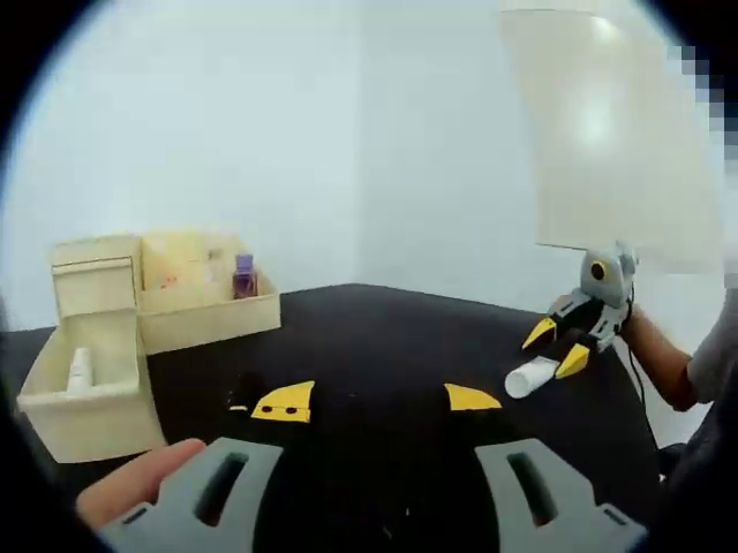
Next, the distance between the purple bottle near (242,277) and the black table near (392,346). Report lengths in cm.
Answer:
23.4
Which is farther away in this picture, the purple bottle near (242,277) or the cosmetic tube near (531,375)?
Answer:
purple bottle
Along the viewing direction, how far away is the black table near (392,346) in cm?
Answer:
30.6
Can you tell how far the surface at (363,72) is from the camera in cm?
Answer:
63.5
Can you tell how far the surface at (362,176) is from the camera in cm?
Answer:
71.3
Estimate the distance from the camera to the surface at (361,189). Report lengths in cm.
Answer:
72.2
Please determine whether the surface at (428,234) is closer to the camera than the surface at (352,322).
Answer:
No
